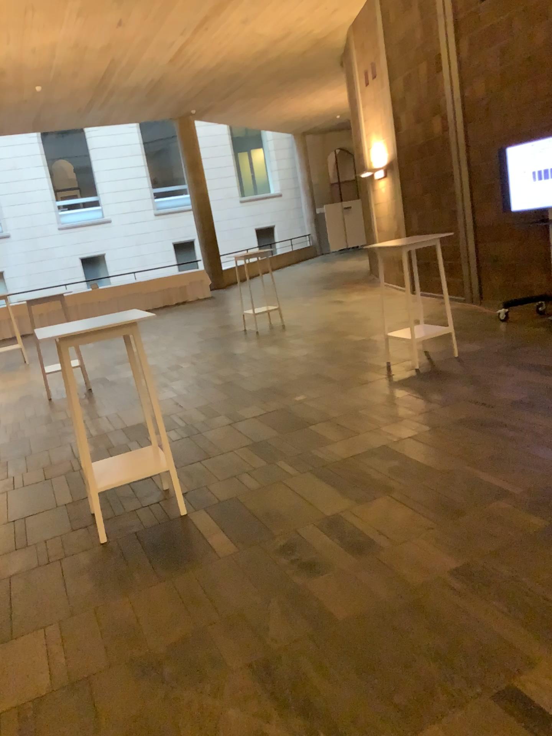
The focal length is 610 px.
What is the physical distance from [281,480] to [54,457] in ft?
6.64

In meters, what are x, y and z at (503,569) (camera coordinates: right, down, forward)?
(0.93, 0.85, 2.49)

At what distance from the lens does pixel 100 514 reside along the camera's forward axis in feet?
12.0

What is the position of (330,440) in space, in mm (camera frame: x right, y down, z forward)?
(391, 559, 4262)

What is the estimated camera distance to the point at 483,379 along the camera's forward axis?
16.2ft

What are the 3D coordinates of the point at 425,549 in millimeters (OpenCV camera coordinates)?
(675, 847, 2730)

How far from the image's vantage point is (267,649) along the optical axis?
7.40 ft

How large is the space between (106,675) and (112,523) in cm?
134

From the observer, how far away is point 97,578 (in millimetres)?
2973

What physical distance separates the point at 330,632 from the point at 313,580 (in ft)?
1.17

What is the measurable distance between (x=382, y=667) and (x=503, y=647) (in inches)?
16.4

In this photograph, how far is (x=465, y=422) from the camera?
414 centimetres

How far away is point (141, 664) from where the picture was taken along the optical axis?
2.30m

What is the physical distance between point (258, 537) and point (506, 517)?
120 centimetres

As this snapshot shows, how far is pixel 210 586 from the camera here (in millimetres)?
2736

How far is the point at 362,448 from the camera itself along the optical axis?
4.02 m

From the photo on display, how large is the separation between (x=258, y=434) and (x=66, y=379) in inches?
68.7

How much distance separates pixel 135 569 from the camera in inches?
118
